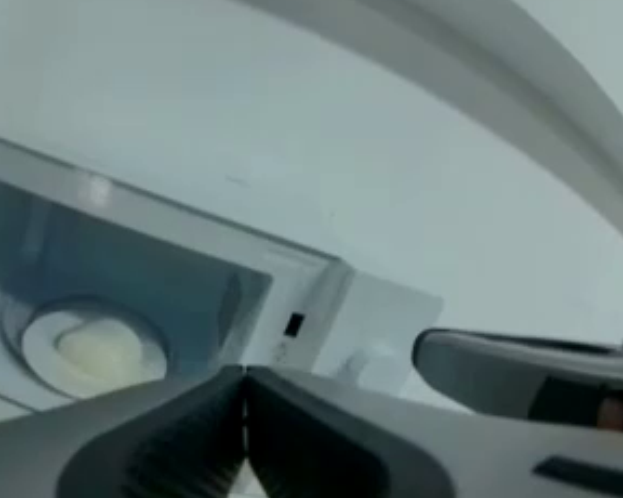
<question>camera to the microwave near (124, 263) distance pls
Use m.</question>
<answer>~0.438 m</answer>
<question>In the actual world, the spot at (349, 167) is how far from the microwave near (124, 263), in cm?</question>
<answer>~40.4 cm</answer>
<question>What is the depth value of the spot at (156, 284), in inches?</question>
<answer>~17.8 in</answer>
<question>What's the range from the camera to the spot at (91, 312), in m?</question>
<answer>~0.355 m</answer>
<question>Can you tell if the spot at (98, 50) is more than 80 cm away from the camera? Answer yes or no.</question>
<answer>no</answer>
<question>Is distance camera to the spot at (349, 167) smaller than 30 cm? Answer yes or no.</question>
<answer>no</answer>
